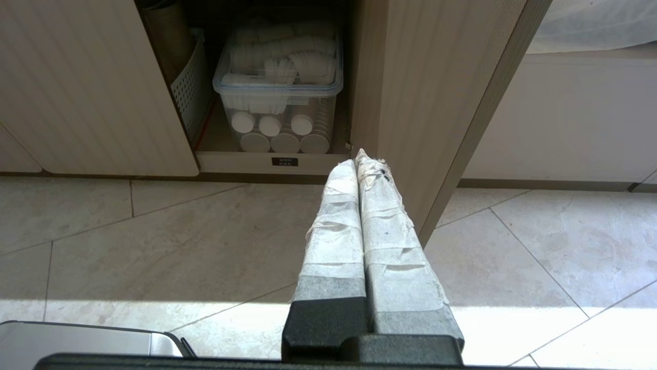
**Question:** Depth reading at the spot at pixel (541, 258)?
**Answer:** From the lens, the spot at pixel (541, 258) is about 84.6 cm away.

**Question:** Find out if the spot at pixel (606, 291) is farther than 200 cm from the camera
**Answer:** No.

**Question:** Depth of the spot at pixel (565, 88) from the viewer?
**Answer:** The distance between the lens and the spot at pixel (565, 88) is 73.1 cm.

